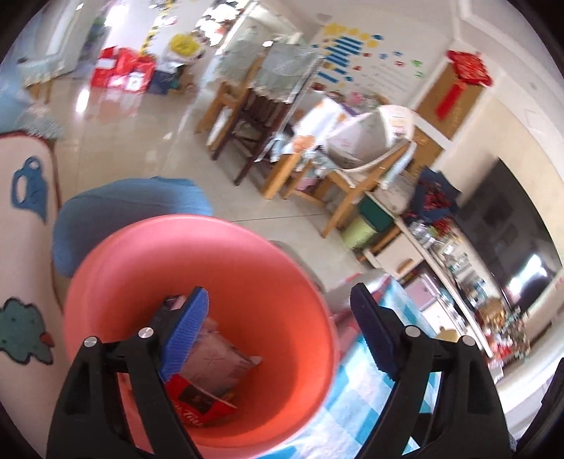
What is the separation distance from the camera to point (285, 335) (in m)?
0.218

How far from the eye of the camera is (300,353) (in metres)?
0.195

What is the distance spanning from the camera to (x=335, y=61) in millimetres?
1761

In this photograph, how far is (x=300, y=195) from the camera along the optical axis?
1.792 m

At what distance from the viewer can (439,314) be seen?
115.3 cm

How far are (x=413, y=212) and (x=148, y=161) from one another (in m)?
1.818

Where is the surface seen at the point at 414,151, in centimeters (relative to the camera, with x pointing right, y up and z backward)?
(112.1, 64.7, -144.6)

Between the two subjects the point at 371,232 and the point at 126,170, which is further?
the point at 371,232

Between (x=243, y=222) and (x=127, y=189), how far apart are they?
0.934 m

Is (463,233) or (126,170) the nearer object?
(126,170)

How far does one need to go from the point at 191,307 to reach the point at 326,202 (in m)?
1.979

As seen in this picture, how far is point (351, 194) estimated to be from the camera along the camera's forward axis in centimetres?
134.1

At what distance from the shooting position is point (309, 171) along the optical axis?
162.6 centimetres

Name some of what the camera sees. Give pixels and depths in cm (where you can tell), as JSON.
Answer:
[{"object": "grey crumpled packet", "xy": [219, 357]}, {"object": "red wrapper", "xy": [201, 406]}, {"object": "pink bucket", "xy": [212, 230], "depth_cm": 21.7}]

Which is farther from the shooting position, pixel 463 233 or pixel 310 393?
pixel 463 233

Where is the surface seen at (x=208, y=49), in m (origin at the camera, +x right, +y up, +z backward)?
(-1.012, 2.600, -2.181)

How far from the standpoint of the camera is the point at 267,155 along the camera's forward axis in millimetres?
1331

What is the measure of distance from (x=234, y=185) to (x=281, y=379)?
51.26 inches
